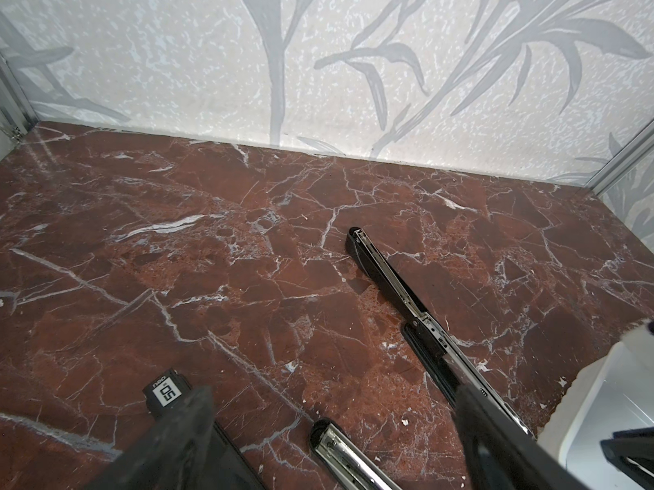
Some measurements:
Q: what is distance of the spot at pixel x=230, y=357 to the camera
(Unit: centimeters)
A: Maybe 27.8 cm.
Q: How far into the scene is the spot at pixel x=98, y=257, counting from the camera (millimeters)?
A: 315 mm from the camera.
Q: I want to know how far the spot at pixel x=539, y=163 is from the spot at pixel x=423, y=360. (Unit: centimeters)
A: 60.4 cm or so.
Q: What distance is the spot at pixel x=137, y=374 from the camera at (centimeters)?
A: The depth is 25.5 cm.
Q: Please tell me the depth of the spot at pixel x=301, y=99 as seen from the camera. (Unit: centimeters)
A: I'd say 48.6 cm.
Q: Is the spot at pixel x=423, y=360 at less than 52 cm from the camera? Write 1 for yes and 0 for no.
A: 1
